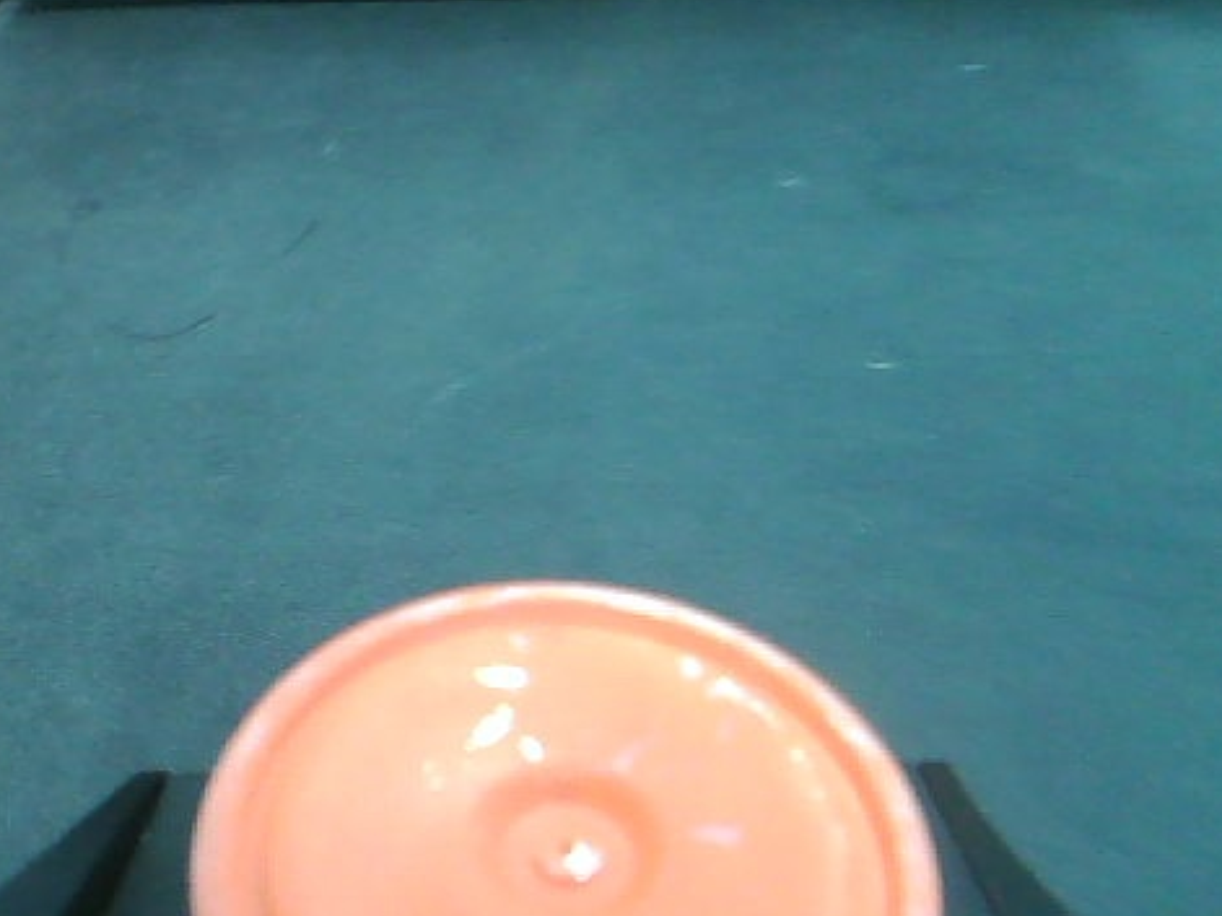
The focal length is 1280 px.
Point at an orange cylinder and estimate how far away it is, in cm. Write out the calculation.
Pixel: (564, 878)
Opposite edges: (193, 874), (935, 874)
Size in pixels = 935 - 193 = 742 px
Physical size: about 4.7 cm
Depth = focal length * physical size / size in pixels = 1280 * 4.7 / 742 = 8.1 cm
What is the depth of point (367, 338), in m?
0.474
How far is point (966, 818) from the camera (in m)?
0.100
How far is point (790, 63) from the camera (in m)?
0.610
